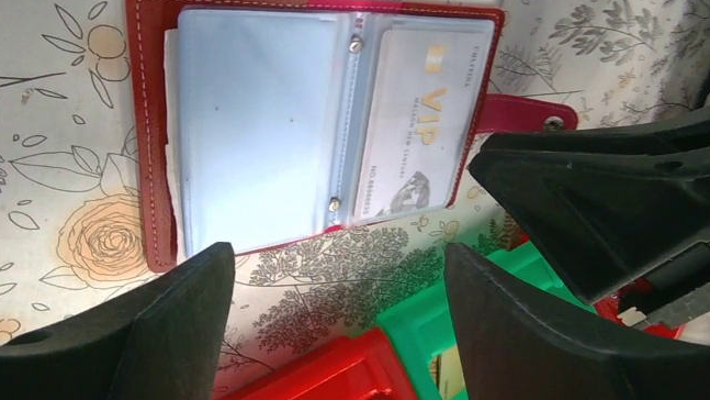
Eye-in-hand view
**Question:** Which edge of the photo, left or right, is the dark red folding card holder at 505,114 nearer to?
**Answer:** right

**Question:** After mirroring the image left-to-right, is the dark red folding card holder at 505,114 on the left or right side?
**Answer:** left

